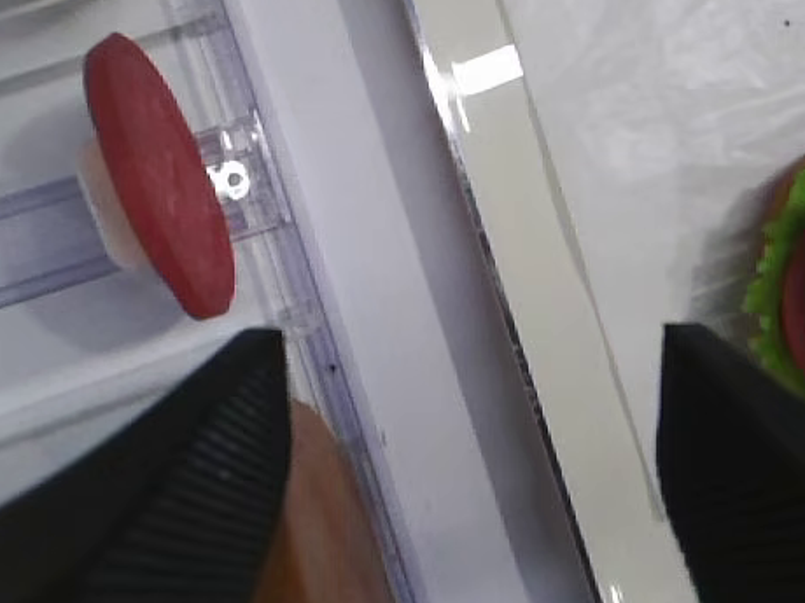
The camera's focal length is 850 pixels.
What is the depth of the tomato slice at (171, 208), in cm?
22.6
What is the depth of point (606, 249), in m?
0.299
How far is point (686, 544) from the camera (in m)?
0.109
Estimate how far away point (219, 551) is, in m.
0.093
